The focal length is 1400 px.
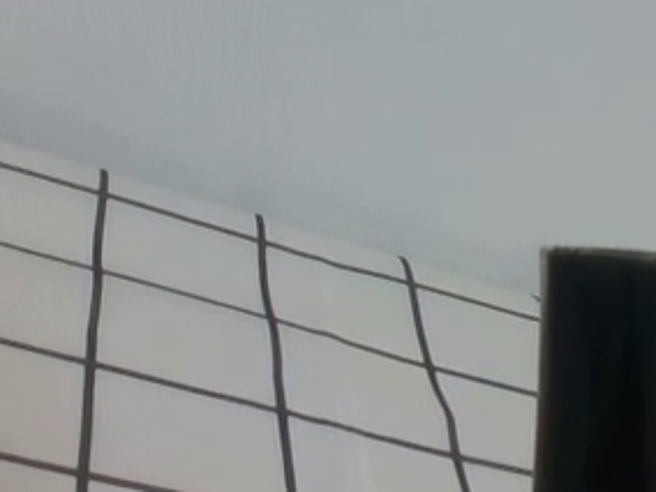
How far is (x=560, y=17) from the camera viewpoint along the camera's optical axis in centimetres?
40.7

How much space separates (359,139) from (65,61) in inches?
3.51

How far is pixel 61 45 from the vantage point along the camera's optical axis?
0.398 meters

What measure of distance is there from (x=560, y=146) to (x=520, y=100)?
21mm

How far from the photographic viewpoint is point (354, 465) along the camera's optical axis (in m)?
0.339

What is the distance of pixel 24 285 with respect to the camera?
354 millimetres

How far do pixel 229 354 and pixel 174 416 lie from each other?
3.6cm

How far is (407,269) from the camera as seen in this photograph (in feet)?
1.439

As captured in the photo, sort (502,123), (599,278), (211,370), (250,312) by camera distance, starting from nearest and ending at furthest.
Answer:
(599,278) → (211,370) → (250,312) → (502,123)

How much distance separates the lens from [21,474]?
0.963 ft

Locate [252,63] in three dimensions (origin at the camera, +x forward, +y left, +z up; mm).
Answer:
(406, 22, 53)

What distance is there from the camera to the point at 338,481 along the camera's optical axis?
1.086 feet

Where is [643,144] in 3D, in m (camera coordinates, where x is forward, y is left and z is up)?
(0.433, -0.098, 0.032)

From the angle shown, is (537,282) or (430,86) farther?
(537,282)

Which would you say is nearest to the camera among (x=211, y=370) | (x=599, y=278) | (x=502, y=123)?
(x=599, y=278)

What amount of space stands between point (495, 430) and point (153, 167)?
0.427 feet

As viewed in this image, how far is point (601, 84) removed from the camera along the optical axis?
421mm

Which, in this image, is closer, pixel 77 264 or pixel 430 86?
pixel 77 264

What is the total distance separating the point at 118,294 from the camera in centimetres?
36.6

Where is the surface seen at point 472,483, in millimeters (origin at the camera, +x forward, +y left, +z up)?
(351, -36, -60)

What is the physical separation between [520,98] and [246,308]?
0.355ft

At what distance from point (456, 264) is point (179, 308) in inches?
4.42
